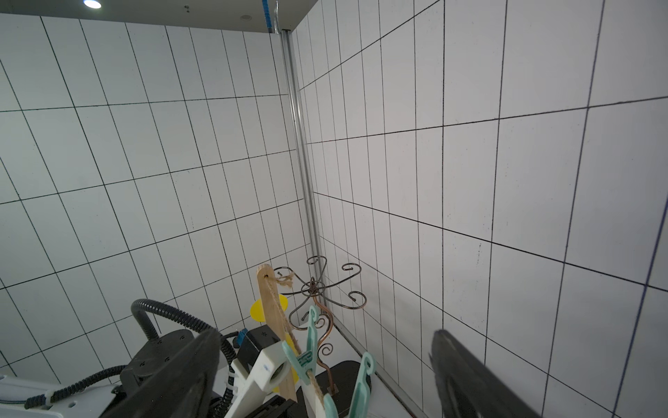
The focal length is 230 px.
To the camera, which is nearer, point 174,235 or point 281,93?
point 174,235

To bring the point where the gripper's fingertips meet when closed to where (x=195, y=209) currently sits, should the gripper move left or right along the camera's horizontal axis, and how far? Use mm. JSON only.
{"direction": "left", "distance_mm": 381}

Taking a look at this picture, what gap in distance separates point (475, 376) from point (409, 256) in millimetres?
455

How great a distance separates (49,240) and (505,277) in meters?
0.924

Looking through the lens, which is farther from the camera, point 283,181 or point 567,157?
point 283,181

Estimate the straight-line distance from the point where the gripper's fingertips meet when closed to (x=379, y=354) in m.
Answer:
0.732

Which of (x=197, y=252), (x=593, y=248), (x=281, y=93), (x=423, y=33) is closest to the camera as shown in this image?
(x=593, y=248)

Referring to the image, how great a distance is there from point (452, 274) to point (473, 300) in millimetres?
48

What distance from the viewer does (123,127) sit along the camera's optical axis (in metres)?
0.577

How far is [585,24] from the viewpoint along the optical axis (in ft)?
0.726

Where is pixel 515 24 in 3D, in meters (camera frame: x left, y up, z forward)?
(-0.217, 0.195, 0.264)

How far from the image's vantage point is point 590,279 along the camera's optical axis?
260 mm

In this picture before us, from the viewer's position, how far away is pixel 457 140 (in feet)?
1.157

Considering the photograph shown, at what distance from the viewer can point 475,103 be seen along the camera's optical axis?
0.318m

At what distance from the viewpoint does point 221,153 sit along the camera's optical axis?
27.61 inches

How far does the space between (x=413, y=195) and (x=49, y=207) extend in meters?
0.804

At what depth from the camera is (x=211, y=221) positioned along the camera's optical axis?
716 millimetres

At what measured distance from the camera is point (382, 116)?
1.553 ft

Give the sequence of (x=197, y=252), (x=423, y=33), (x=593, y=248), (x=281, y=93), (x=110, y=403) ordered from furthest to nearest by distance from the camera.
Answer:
(x=281, y=93)
(x=197, y=252)
(x=423, y=33)
(x=110, y=403)
(x=593, y=248)

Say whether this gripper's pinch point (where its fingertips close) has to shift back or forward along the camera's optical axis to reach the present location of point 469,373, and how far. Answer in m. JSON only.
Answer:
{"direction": "back", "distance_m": 0.024}

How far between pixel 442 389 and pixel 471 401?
0.018 metres

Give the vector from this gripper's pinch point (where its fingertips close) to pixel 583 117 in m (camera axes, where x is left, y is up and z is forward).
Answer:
(-0.262, 0.137, 0.140)

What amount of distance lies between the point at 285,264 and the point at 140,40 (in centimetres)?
71.7

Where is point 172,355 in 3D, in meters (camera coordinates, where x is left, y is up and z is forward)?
(0.168, -0.150, 0.256)

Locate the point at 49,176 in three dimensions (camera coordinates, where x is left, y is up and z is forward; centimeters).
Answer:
(62.0, 6.9, 52.3)

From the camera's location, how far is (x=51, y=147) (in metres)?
0.518

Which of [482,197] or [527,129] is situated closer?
[527,129]
